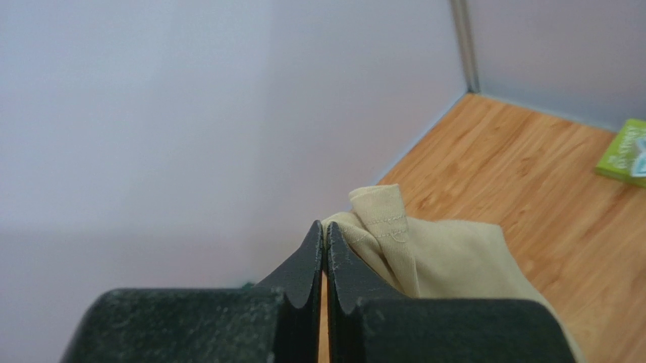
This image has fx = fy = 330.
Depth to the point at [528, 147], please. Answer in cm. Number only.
74.3
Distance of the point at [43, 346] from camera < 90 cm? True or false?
True
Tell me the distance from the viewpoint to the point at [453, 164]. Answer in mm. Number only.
808
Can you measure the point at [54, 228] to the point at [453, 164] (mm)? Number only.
813
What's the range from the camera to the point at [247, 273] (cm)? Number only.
79.8
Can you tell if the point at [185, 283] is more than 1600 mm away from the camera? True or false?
False
